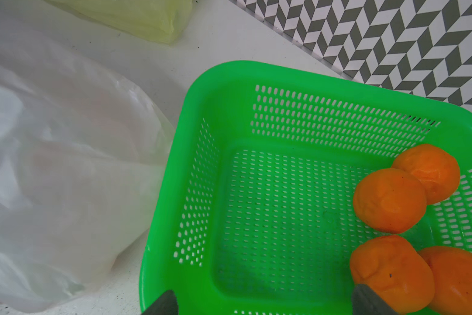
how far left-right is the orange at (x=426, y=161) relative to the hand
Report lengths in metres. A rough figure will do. The left/right gap between the gripper fingers and the orange at (x=426, y=161) measures 0.21 m right.
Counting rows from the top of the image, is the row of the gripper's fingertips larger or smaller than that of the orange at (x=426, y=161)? The row number is larger for the gripper's fingertips.
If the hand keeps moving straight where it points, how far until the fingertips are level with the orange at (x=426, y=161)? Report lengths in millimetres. The approach-axis offset between the TCP and the orange at (x=426, y=161) is 172 mm.
